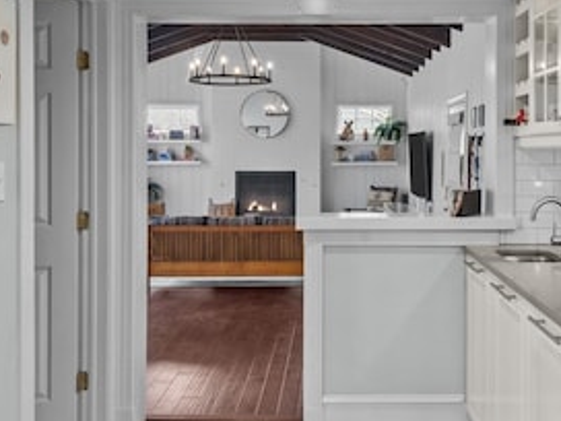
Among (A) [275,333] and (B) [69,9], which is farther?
(A) [275,333]

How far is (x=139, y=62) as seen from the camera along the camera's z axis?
381 centimetres

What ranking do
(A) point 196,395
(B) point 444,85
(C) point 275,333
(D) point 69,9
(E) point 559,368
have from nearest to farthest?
(E) point 559,368 → (D) point 69,9 → (A) point 196,395 → (C) point 275,333 → (B) point 444,85

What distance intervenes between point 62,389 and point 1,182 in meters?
1.55

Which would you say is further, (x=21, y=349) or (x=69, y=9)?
(x=69, y=9)

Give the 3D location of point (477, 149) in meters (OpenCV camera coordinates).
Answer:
(1.36, -0.42, 5.16)

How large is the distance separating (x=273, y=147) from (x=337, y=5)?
6.88m

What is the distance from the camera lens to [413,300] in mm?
3692

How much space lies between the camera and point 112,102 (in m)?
3.64

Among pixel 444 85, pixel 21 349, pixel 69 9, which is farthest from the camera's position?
pixel 444 85

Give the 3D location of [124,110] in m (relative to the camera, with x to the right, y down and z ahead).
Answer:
(-0.75, -0.49, 3.73)

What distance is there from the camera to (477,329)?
3378 mm

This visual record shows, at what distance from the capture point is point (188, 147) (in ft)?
34.9

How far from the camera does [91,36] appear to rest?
3583mm

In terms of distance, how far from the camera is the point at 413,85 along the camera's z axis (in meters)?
9.97

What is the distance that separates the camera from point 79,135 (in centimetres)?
362

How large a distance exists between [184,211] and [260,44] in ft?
8.31

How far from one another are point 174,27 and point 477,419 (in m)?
6.29

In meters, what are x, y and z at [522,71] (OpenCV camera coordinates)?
(1.12, -0.65, 3.44)

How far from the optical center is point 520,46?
11.2ft

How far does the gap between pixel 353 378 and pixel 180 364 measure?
1.73 m

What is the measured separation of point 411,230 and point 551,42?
3.69 feet
